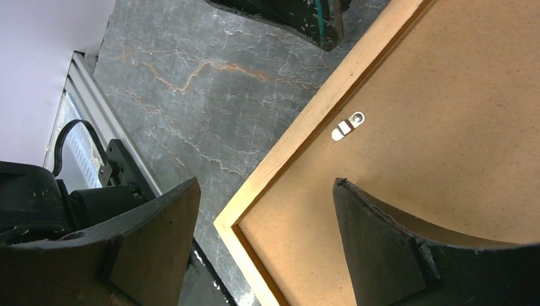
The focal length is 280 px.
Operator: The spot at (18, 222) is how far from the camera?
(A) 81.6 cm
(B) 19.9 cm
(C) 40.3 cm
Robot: B
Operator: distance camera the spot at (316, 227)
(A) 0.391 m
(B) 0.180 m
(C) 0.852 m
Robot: B
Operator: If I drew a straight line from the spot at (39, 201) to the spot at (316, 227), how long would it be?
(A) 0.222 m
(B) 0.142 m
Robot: A
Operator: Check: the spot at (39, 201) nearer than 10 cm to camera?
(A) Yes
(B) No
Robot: B
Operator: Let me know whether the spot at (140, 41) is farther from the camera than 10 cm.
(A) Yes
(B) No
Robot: A
